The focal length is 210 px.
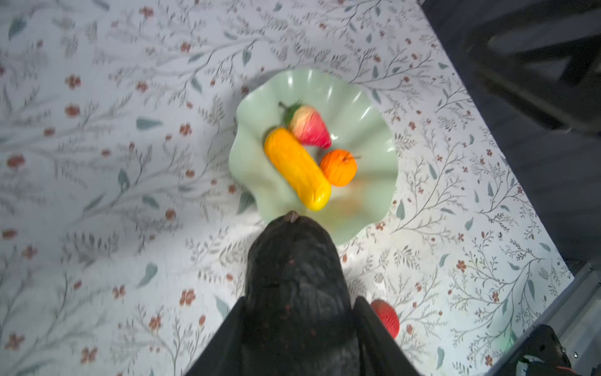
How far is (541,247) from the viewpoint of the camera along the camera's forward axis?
1.382 ft

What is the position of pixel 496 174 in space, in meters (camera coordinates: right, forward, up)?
(0.411, 0.443, 0.025)

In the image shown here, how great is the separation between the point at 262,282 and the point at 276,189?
0.706 ft

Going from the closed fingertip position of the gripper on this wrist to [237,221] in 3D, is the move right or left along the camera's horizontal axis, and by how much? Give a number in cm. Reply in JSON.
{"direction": "left", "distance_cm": 8.2}

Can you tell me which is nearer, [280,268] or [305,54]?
[280,268]

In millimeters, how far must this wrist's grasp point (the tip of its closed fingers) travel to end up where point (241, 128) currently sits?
204

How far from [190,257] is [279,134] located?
0.179m

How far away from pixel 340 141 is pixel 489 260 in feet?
1.101

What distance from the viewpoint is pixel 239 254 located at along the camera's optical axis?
269 millimetres

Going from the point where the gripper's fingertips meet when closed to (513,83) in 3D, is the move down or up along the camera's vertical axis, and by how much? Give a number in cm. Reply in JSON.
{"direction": "up", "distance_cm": 10.6}

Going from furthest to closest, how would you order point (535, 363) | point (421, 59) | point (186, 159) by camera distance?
point (421, 59)
point (535, 363)
point (186, 159)

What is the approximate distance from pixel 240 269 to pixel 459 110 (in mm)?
536

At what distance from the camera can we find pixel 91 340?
0.691 feet

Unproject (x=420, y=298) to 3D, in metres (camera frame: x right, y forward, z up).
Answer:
(0.182, 0.321, -0.158)

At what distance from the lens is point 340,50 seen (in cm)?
41.6

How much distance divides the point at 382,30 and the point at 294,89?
0.322 meters

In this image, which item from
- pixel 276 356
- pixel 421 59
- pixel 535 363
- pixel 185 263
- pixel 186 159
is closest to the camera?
pixel 276 356

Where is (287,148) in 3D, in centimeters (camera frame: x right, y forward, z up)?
(-1.7, 27.5, 4.7)

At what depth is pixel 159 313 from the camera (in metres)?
0.231

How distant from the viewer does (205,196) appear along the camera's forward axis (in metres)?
0.276

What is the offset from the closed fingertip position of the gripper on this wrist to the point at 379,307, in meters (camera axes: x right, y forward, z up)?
(0.088, 0.141, -0.074)

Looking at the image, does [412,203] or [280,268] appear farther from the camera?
[412,203]

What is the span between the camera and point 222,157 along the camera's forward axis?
0.295 m

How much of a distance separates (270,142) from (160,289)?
205 millimetres

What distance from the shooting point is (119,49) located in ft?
0.970

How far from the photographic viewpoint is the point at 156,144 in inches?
10.88

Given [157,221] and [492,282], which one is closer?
[157,221]
